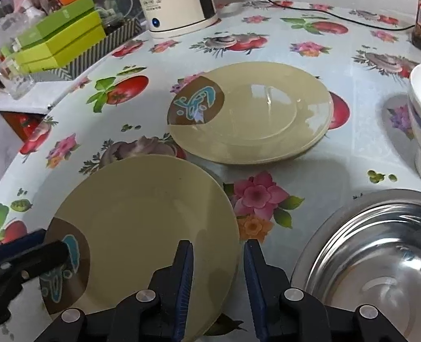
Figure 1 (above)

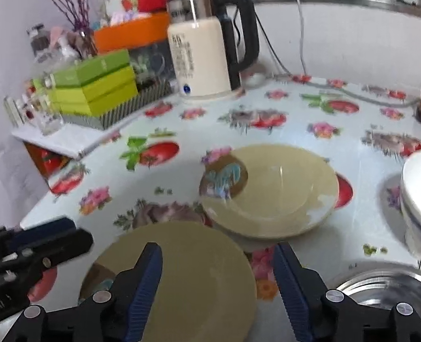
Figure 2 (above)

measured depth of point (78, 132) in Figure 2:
551 mm.
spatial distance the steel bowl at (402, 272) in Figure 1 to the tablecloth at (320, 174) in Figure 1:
93 mm.
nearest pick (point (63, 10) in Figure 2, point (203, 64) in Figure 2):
Point (203, 64) in Figure 2.
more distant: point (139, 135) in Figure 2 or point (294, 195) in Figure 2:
Point (139, 135) in Figure 2.
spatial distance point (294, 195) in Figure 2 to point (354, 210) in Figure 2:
68 mm.
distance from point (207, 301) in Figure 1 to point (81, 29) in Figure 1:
566 mm.
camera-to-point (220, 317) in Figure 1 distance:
128 mm.
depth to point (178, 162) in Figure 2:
350 mm.
